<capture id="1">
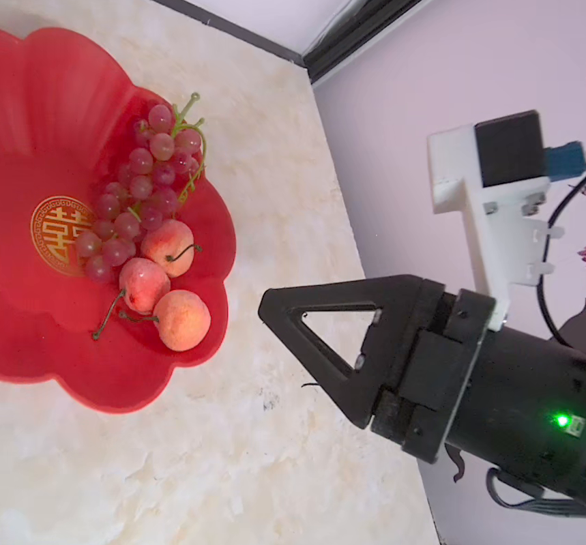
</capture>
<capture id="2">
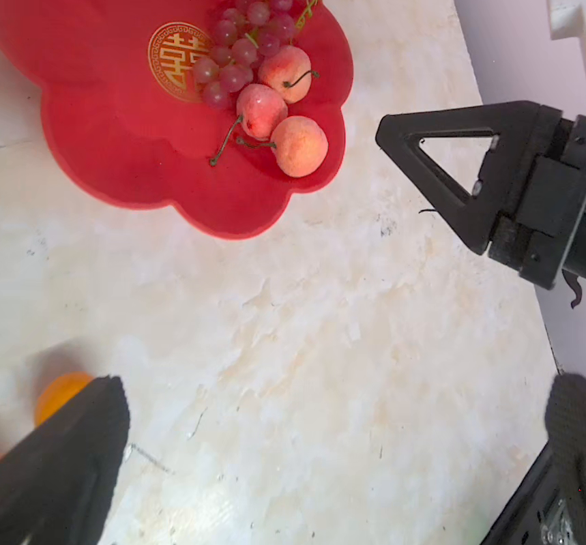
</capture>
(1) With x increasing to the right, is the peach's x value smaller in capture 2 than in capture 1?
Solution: No.
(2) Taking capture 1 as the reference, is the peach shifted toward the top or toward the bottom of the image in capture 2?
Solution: Toward the top.
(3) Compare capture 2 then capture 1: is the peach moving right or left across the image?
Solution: Left.
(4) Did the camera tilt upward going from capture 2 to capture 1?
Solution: Yes.
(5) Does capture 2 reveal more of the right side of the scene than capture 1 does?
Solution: No.
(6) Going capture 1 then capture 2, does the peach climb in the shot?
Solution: Yes.
